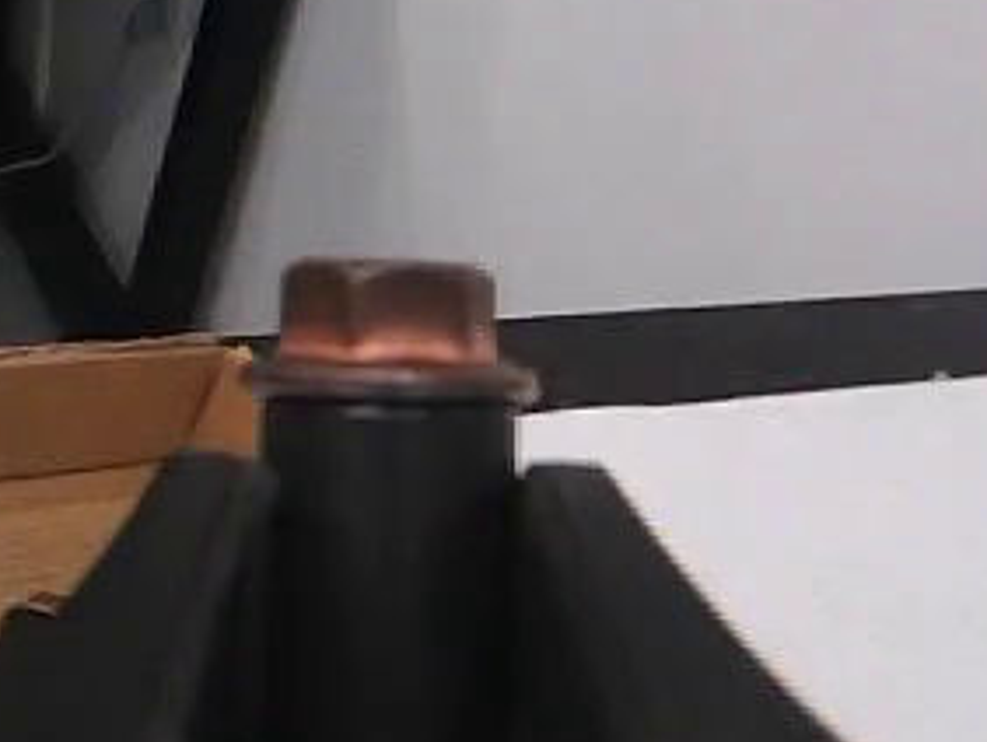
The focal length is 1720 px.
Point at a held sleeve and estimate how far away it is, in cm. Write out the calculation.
Location: (383, 652)
Edges: (263, 672), (508, 676)
Span in the image = √((508 - 263)² + (676 - 672)²) = 245 px
Actual span ≈ 1.5 cm
Distance = focal length · actual span / span in the image = 1720 · 1.5 / 245 = 10.5 cm
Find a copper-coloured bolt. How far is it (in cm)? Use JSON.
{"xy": [397, 313], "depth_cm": 11.1}
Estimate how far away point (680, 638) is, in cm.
9.1
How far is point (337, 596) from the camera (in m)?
0.108
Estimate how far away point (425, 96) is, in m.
1.276
